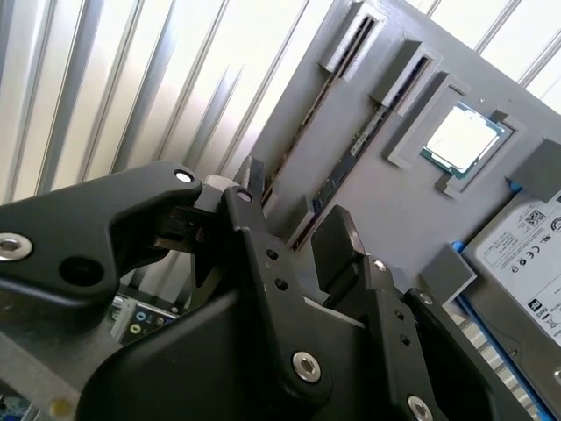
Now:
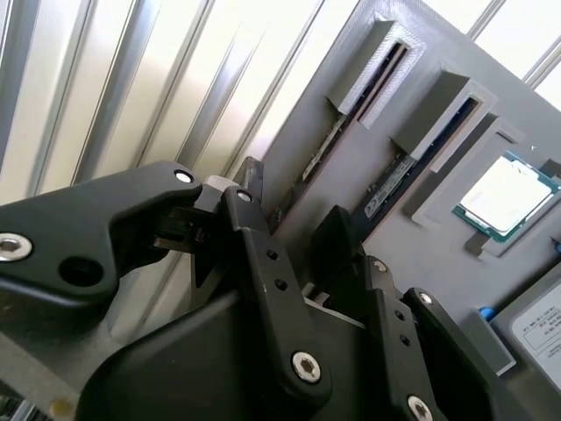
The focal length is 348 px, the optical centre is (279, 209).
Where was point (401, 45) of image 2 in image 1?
[368, 18]
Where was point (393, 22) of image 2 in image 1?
[363, 2]
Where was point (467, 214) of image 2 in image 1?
[433, 156]
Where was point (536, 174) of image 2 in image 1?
[484, 121]
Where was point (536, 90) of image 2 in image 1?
[481, 55]
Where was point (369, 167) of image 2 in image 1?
[353, 119]
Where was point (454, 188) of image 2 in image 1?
[420, 132]
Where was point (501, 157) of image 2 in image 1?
[455, 107]
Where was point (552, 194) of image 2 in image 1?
[498, 136]
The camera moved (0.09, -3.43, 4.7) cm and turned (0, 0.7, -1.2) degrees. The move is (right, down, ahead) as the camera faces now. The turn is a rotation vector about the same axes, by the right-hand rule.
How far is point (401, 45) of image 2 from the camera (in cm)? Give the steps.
Match in image 1: (368, 18)
Lens distortion: small
Corrected for the turn = (368, 18) rotated by (0, -0.7, 1.2) degrees = (367, 20)
Shift in x = 367 - 401 = -34 px
Pixels from centre = 367 - 279 = 88 px
Depth = (focal length * move right - pixels from centre * move ahead) / shift = (348 * 0.09 - 88 * 4.7) / (-34) = (31.32 - 413.6) / (-34) = -382.28 / (-34) = 11.2 cm
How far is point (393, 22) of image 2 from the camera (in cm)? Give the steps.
Match in image 1: (363, 2)
Lens distortion: small
Corrected for the turn = (363, 2) rotated by (0, -0.7, 1.2) degrees = (363, 4)
Shift in x = 363 - 393 = -30 px
Pixels from centre = 363 - 279 = 84 px
Depth = (focal length * move right - pixels from centre * move ahead) / shift = (348 * 0.09 - 84 * 4.7) / (-30) = (31.32 - 394.8) / (-30) = -363.48 / (-30) = 12.1 cm
